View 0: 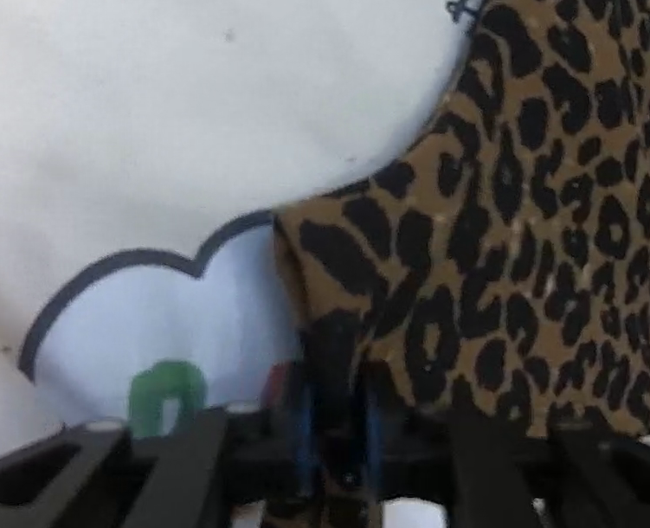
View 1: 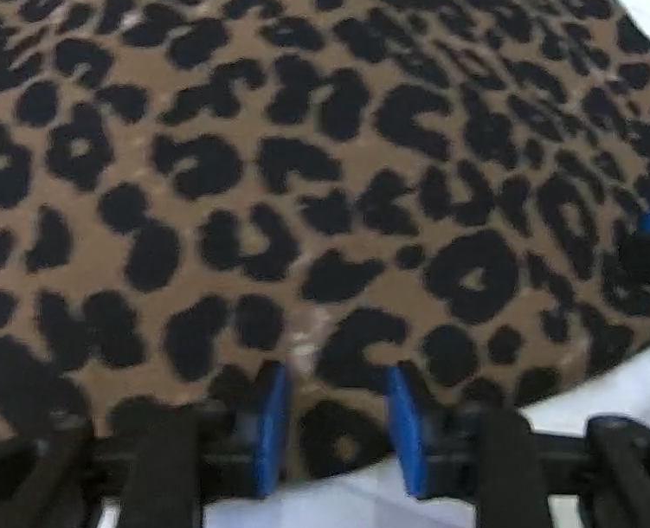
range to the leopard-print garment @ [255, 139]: 18.0 cm
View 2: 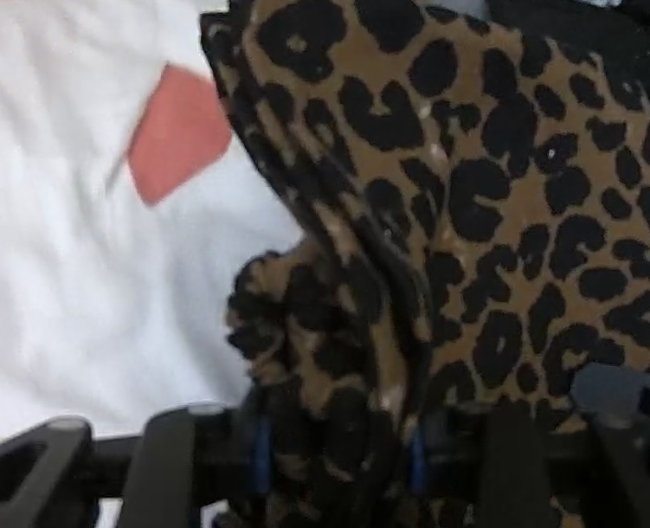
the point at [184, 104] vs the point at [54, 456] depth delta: 23.0 cm
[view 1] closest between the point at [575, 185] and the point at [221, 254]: the point at [221, 254]
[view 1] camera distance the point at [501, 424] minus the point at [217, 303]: -6.6 cm
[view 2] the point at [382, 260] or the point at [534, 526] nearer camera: the point at [534, 526]
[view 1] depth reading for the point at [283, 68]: 18.9 cm
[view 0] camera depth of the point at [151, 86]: 14.1 cm
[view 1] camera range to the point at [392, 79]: 19.7 cm
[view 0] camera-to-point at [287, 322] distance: 17.1 cm
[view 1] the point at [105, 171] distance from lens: 16.8 cm
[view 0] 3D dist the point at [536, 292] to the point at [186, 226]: 13.5 cm
